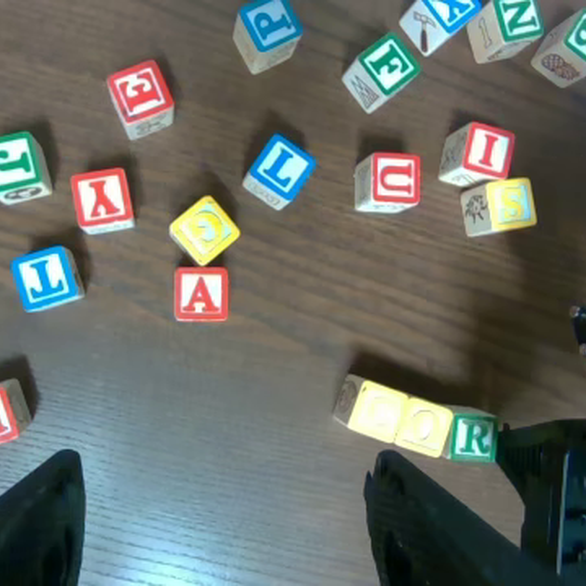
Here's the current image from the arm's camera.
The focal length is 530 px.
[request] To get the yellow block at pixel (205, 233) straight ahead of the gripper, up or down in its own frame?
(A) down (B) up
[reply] A
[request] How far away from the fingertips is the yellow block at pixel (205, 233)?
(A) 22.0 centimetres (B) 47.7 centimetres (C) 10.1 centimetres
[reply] A
